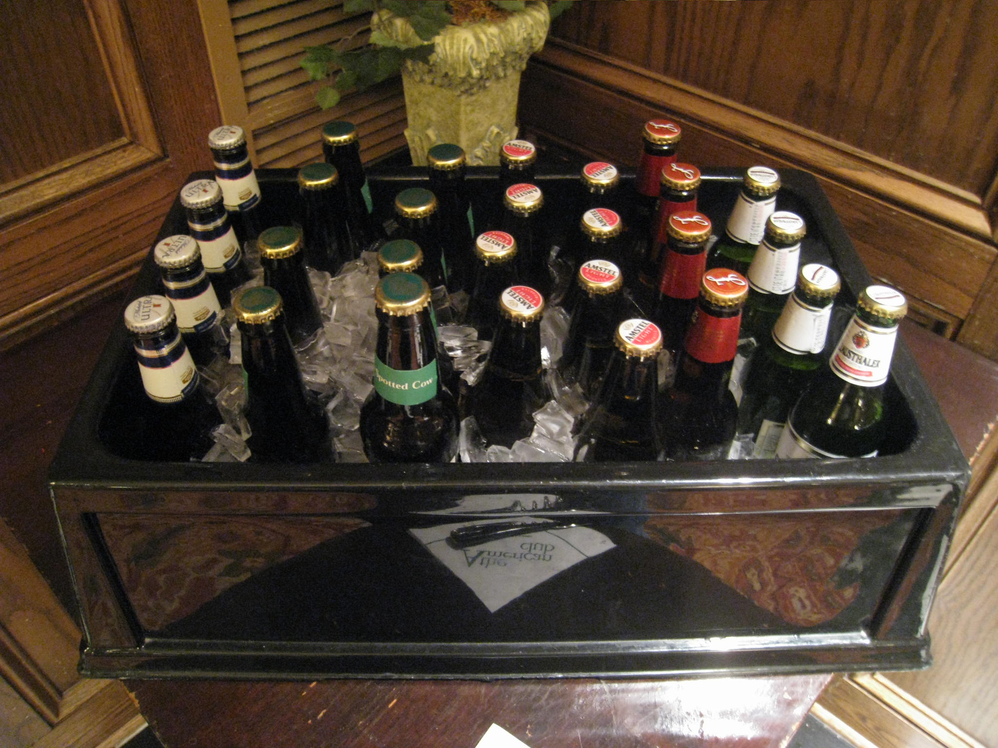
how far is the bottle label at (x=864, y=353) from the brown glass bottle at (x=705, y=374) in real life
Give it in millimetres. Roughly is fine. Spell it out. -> Ninety-two millimetres.
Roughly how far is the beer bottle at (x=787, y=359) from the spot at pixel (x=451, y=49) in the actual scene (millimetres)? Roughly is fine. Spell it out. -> Three hundred twenty-nine millimetres.
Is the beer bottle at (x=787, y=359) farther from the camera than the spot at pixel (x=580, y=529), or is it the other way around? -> The beer bottle at (x=787, y=359).
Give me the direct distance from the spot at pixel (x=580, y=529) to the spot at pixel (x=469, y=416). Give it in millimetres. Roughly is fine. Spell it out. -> One hundred thirty-seven millimetres.
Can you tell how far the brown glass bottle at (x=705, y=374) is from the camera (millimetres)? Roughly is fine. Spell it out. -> Six hundred eighteen millimetres.
